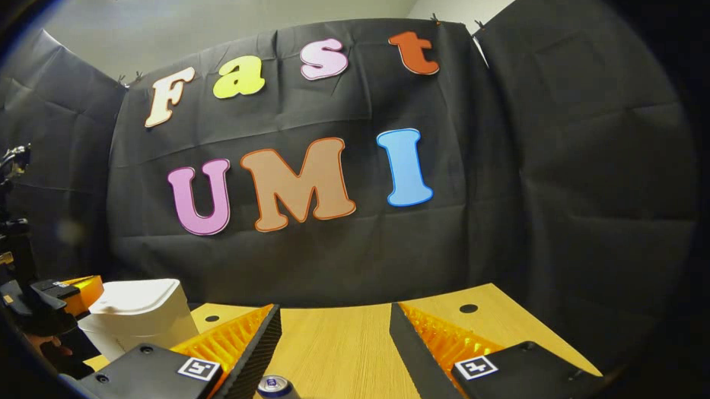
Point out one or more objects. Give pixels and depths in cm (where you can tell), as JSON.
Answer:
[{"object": "pop can", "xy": [280, 394]}, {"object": "garbage bin", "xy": [143, 318]}, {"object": "table", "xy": [337, 345], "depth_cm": 52.9}]

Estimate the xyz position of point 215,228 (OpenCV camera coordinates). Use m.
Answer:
(-0.494, 0.110, 0.789)

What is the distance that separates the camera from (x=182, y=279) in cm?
76.2

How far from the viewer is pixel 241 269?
0.79 meters

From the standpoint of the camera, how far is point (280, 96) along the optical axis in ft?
2.69

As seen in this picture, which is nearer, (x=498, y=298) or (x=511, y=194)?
(x=498, y=298)

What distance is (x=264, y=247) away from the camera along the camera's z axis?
796mm

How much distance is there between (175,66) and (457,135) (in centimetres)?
125.8

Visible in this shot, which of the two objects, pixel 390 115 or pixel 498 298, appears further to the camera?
pixel 390 115

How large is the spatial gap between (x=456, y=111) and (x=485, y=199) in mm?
373

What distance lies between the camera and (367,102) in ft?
2.66

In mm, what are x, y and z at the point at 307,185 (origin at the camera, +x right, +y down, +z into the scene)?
(-152, -53, 804)

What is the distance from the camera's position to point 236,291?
0.79 metres

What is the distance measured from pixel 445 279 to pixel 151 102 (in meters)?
1.44

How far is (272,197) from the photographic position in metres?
0.80

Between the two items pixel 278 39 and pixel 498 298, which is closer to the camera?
pixel 498 298

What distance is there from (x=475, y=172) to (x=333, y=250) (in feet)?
1.93

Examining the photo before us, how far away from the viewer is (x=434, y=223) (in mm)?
816
